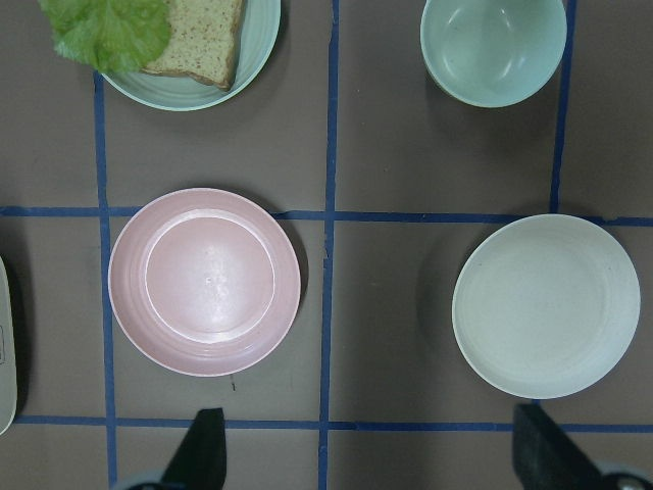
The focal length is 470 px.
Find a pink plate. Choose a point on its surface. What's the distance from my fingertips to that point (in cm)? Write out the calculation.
Where the fingertips would meet: at (365, 416), depth ≈ 16.0 cm
Pink plate: at (205, 270), depth ≈ 51.5 cm
Ahead = object depth - fingertip depth = 51.5 - 16.0 = 35.5 cm
Right of the fingertips ≈ -14.7 cm
Down from the fingertips ≈ -3.2 cm
Straight-line distance = √(ahead² + right² + down²) = √(35.5² + (-14.7)² + (-3.2)²) = 38.6 cm
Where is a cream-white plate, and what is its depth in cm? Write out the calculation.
Position in the image: (545, 310)
Edges: (545, 214), (545, 398)
Size in the image = 398 - 214 = 184 px
Actual size ≈ 20.0 cm
Distance = focal length × actual size / size in the image = 470 × 20.0 / 184 = 51.1 cm
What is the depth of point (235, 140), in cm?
50.0
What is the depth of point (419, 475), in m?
0.551
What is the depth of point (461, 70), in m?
0.486
